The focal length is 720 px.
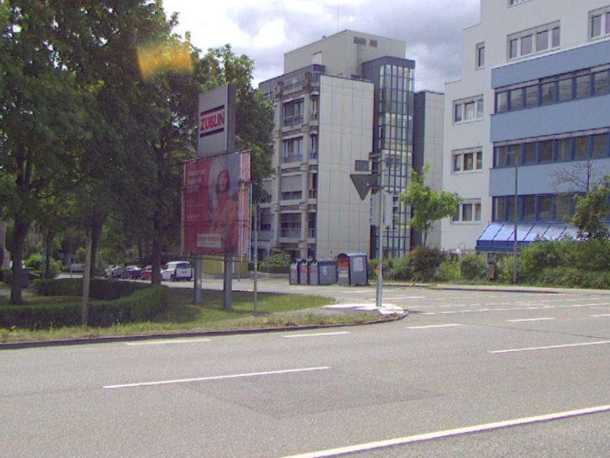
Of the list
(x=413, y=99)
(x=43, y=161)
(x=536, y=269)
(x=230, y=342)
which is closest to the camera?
(x=230, y=342)

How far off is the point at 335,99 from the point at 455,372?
61.9 m

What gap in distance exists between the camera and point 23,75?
56.1 feet

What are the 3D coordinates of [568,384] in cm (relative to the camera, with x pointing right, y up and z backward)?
(281, -161, -814)

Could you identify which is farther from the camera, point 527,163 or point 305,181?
point 305,181

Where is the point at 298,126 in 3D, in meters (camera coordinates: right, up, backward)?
(-0.76, 9.30, -68.77)

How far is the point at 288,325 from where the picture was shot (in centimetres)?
1408

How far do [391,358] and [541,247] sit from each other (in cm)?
3025

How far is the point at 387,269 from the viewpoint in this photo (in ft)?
152

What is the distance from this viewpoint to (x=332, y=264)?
4726 centimetres

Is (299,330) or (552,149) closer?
(299,330)

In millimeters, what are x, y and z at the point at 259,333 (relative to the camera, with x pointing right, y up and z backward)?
(-801, -1731, -12455)

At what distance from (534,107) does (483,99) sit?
5344mm

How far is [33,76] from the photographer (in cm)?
1700

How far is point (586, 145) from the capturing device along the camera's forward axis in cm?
4678

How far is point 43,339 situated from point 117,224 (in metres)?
16.1

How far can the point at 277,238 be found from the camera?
7249cm

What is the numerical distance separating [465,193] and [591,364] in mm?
47016

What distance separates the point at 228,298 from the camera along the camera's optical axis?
77.3ft

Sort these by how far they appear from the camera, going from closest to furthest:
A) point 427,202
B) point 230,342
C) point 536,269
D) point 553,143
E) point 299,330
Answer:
point 230,342
point 299,330
point 536,269
point 427,202
point 553,143

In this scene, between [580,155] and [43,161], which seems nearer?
[43,161]

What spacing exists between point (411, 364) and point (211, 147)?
1517cm

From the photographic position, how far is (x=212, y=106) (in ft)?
75.8
